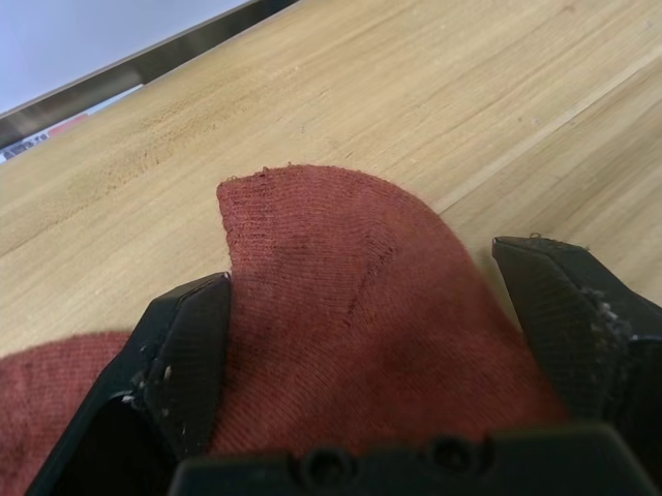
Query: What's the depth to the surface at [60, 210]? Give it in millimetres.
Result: 131 millimetres
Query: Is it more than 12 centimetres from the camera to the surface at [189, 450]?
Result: no
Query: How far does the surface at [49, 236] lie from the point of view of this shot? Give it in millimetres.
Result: 126 millimetres
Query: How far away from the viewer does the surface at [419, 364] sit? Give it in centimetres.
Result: 9.3 centimetres
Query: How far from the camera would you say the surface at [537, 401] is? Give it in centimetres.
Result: 8.6 centimetres
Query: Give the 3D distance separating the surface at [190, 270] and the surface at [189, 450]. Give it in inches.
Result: 2.2 inches
